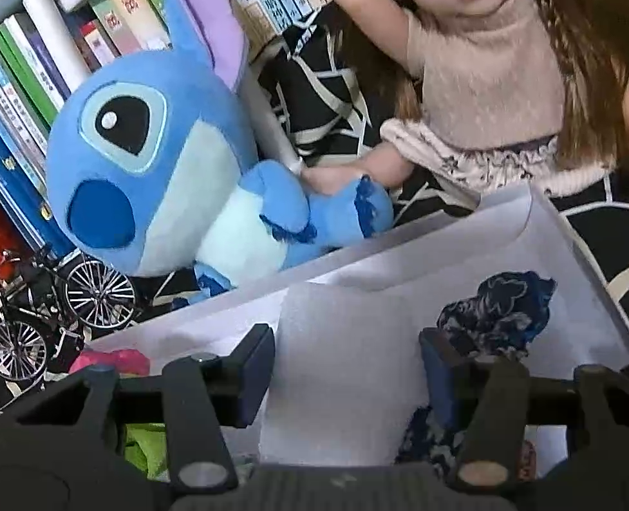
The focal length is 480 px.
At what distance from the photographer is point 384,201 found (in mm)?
240

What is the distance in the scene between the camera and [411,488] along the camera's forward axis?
54 millimetres

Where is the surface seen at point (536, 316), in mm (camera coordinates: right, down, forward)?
(94, 27, 188)

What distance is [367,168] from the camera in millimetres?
291

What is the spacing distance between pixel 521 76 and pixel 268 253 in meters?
0.163

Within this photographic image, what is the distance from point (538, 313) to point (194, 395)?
0.521ft

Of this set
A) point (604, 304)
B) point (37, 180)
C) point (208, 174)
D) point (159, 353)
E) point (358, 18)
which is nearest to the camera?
point (604, 304)

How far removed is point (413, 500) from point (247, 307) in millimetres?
218

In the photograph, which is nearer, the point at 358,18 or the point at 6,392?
the point at 358,18

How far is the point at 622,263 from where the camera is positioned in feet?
0.627

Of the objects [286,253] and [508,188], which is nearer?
[508,188]

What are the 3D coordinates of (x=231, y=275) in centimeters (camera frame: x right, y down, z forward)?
(-4.8, 1.1, 27.2)

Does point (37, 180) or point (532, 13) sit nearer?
point (532, 13)

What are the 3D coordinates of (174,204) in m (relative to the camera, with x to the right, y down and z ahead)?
(-0.073, -0.025, 0.241)

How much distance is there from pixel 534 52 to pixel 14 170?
393 mm

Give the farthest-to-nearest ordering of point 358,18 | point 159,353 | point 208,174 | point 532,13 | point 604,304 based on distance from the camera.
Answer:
point 159,353, point 208,174, point 358,18, point 532,13, point 604,304

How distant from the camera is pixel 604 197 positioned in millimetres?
223

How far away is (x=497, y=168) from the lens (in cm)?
24.7

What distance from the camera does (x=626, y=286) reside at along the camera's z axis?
18.2cm

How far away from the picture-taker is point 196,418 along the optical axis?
0.243 ft

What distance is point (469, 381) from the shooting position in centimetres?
9.3

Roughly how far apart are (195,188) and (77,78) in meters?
0.153

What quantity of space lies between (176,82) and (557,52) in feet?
0.640
